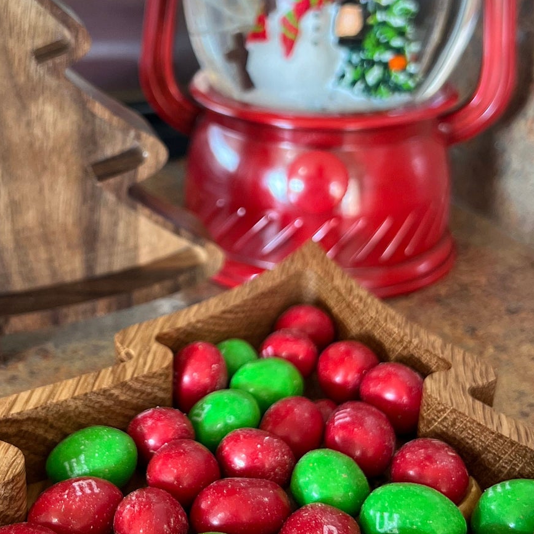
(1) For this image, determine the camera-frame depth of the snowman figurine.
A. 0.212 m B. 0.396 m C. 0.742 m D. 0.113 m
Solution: B. 0.396 m
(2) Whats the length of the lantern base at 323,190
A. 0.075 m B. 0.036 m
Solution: A. 0.075 m
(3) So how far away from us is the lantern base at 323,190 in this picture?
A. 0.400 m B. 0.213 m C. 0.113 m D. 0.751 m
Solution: A. 0.400 m
